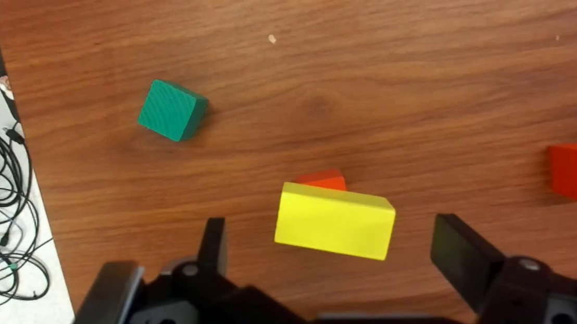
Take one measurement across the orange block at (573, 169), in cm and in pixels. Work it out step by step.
True span ≈ 3.3 cm
Endpoints: (573, 143), (573, 199)
Span in the image = 199 − 143 = 56 px
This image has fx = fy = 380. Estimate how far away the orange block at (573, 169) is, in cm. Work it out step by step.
Distance = focal length × true span / span in the image = 380 × 3.3 / 56 = 22.4 cm
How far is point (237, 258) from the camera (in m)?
0.289
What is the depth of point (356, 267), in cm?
27.9
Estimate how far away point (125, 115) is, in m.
0.276
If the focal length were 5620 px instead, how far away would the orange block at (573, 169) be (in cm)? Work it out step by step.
Distance = focal length × true span / span in the image = 5620 × 3.3 / 56 = 331.2 cm
